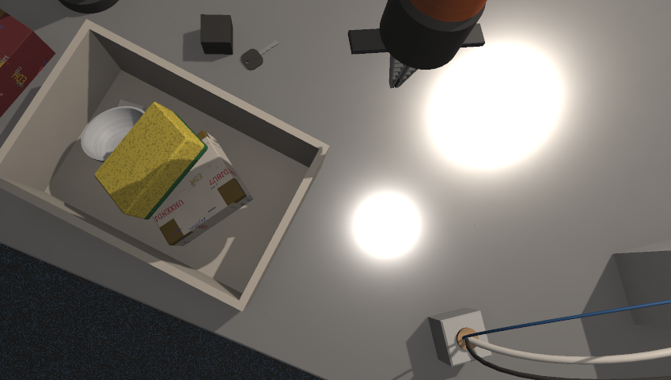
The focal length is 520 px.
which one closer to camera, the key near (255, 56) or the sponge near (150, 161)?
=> The sponge sits closer.
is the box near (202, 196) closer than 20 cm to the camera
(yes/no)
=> No.
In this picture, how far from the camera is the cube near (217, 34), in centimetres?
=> About 66.5 cm from the camera.
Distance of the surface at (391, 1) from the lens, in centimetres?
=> Somewhere near 37.2 cm.
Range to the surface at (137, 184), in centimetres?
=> Roughly 52.4 cm from the viewpoint.
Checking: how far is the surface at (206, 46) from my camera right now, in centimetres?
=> I'd say 67.4 cm.
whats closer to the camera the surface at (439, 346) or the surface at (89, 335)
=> The surface at (439, 346) is closest.
